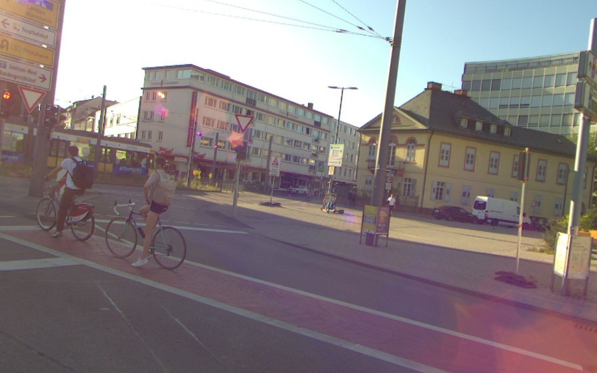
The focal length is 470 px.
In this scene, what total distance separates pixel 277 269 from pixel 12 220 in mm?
6166

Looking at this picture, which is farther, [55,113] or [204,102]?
[204,102]

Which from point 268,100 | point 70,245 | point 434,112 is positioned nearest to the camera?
point 70,245

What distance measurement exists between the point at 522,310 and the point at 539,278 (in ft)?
13.1

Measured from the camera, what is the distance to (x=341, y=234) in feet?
60.7

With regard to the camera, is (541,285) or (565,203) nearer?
(541,285)

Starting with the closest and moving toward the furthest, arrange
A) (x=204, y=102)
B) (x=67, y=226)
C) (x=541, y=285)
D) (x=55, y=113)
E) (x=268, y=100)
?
(x=67, y=226), (x=541, y=285), (x=55, y=113), (x=204, y=102), (x=268, y=100)

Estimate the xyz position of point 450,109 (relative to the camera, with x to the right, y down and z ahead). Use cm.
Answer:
(1794, -882, 5665)

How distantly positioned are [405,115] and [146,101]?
3887 centimetres

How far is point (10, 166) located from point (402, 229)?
2468 centimetres

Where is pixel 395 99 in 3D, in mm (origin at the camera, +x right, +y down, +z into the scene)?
(3106, -2711, 15254)

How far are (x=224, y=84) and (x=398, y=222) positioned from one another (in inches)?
1788

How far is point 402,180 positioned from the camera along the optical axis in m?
53.3

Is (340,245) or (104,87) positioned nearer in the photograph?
(340,245)

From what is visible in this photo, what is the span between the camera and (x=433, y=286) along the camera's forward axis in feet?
32.3

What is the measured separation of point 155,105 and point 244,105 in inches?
552

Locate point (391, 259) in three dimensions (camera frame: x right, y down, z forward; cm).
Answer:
(248, 187, 1264)

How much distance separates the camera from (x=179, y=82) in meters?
65.5

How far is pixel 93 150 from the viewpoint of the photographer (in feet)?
114

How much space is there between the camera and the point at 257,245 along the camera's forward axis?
1235 cm

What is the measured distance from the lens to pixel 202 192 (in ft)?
118

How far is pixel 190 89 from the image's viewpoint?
64652 millimetres

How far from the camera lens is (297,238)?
49.5 feet
